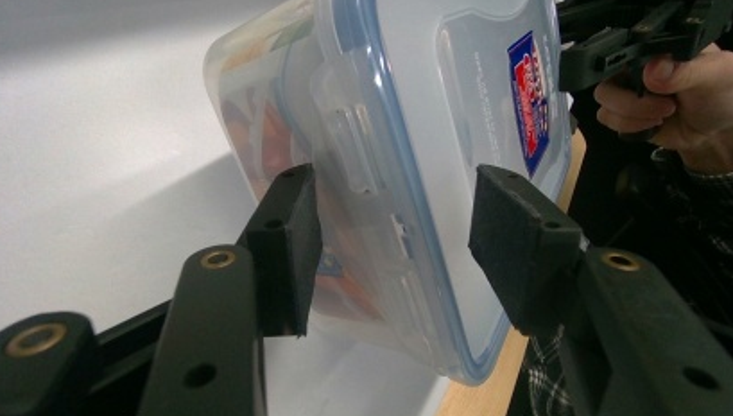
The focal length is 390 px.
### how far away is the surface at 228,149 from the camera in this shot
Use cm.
Around 17.0 centimetres.

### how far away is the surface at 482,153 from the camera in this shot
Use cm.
Around 15.4 centimetres.

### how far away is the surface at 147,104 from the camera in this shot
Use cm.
Around 15.8 centimetres.

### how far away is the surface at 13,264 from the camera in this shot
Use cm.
Around 11.2 centimetres.

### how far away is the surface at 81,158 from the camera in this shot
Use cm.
Around 13.5 centimetres.

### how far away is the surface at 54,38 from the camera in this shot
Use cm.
Around 14.8 centimetres.

